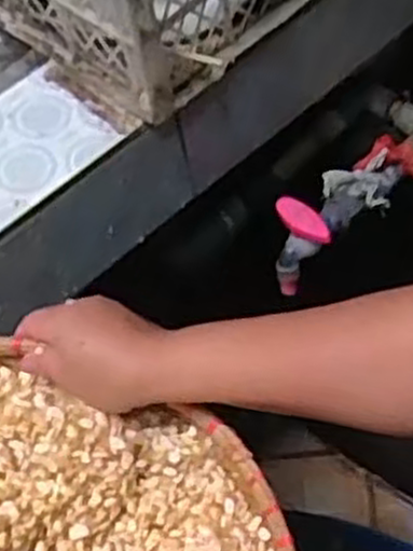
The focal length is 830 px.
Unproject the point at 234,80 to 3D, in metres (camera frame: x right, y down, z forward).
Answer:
(0.024, -0.152, 0.693)

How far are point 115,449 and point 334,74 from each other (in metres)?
0.440

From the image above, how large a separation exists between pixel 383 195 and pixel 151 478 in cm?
37.9

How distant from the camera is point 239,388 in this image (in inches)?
18.85

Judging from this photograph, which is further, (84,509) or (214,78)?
(214,78)

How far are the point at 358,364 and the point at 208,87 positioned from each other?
0.305 m

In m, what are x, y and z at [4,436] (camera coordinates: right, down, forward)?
(-0.129, 0.104, 0.542)

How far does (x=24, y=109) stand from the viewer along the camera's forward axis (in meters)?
0.674

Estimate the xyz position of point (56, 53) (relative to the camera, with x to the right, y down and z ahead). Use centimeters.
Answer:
(-11.5, -17.1, 70.8)

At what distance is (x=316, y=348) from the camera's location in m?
0.458

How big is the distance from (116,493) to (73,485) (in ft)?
0.098

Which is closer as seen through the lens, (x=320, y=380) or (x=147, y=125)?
(x=320, y=380)

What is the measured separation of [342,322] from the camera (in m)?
0.459

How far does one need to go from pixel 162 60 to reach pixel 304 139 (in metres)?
0.248

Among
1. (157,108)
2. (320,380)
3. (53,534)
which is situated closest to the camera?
(320,380)

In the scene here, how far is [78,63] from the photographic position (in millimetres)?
697

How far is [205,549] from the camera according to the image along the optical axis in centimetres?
50.4

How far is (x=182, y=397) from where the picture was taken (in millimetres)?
498

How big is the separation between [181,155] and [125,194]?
2.46 inches

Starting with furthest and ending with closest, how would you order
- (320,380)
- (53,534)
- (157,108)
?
(157,108) → (53,534) → (320,380)

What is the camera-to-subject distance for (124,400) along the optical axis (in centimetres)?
51.1

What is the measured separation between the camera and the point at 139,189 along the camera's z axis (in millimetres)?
693

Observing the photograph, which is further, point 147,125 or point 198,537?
point 147,125
